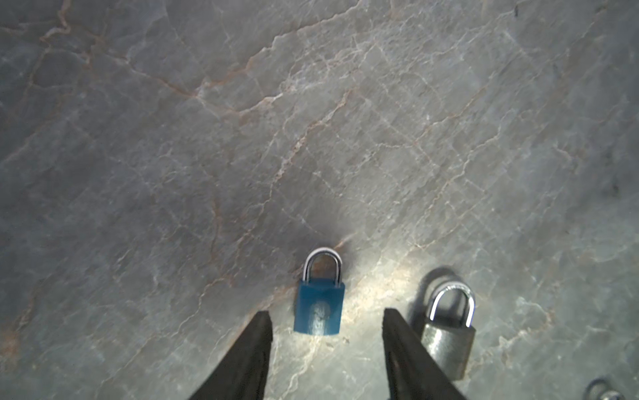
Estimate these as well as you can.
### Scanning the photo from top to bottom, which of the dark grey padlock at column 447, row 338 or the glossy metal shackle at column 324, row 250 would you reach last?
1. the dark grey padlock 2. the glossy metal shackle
1. the dark grey padlock

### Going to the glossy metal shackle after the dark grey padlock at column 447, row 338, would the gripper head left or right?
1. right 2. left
2. left

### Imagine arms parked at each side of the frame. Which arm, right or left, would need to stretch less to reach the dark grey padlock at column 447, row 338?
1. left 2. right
2. right

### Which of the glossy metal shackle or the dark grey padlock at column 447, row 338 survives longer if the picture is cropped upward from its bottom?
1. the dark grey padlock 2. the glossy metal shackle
2. the glossy metal shackle

